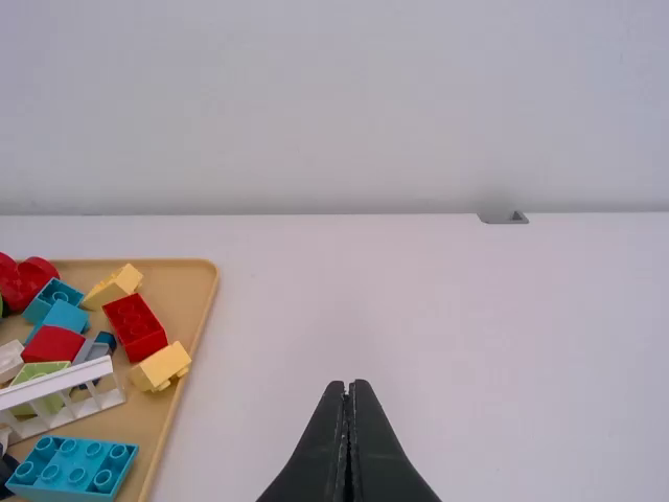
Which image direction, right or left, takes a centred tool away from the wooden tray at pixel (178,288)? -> right
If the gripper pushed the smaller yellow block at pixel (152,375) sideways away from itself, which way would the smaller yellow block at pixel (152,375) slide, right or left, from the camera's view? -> left
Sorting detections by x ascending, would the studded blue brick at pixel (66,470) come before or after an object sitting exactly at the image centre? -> before
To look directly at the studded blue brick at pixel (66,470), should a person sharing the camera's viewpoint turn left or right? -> left
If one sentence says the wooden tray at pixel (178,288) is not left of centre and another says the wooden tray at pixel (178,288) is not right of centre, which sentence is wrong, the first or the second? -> the first
